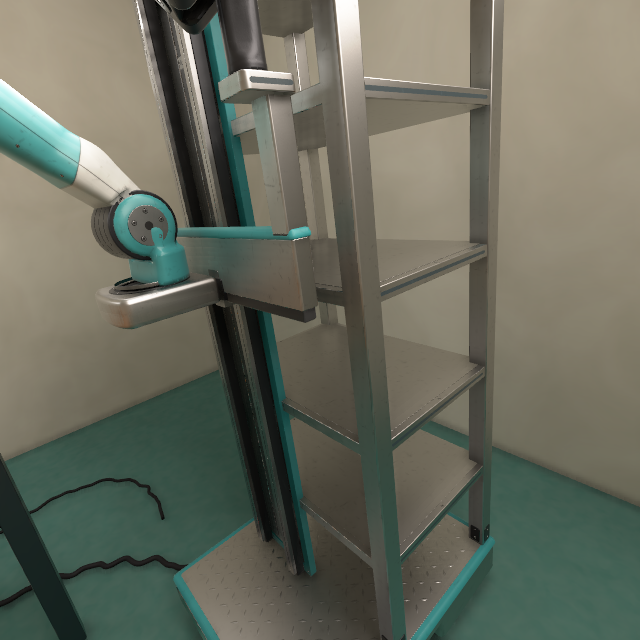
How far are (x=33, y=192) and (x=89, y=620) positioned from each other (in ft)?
5.60

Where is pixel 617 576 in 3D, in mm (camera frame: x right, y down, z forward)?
(779, 672, 1007)

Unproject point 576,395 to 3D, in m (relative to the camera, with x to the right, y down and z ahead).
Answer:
(0.819, 0.241, 1.229)

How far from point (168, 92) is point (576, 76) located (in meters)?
1.00

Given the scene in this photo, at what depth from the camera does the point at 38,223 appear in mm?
1783

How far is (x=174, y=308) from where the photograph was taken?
2.085ft

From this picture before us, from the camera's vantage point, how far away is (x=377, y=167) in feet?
5.01

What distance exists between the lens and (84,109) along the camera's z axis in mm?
1824

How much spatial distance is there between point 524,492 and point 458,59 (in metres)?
1.41

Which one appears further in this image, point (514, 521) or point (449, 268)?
point (514, 521)

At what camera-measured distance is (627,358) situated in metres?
1.09

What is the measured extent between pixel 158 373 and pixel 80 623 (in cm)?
139.1

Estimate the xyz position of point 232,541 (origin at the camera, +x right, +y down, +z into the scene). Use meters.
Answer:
(-0.248, 0.628, 1.091)

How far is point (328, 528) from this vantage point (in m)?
0.81

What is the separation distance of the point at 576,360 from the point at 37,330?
2.25m

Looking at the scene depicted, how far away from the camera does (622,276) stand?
3.421ft

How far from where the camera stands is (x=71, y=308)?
6.322 feet

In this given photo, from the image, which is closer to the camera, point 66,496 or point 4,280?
point 66,496

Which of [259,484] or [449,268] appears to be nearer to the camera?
[449,268]

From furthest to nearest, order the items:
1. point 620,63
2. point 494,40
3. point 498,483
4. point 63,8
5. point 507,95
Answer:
point 63,8
point 498,483
point 507,95
point 620,63
point 494,40

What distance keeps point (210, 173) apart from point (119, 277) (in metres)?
1.66

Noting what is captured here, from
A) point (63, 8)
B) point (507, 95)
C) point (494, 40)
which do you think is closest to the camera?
point (494, 40)

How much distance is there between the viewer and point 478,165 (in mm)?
698
